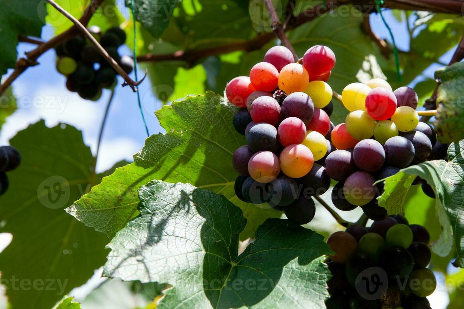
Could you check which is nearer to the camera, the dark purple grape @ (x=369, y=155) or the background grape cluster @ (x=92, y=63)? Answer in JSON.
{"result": "dark purple grape"}

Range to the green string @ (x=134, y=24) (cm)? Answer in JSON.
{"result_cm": 57.4}

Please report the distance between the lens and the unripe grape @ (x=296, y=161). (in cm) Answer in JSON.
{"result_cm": 44.3}

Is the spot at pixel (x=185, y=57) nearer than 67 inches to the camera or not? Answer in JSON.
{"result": true}

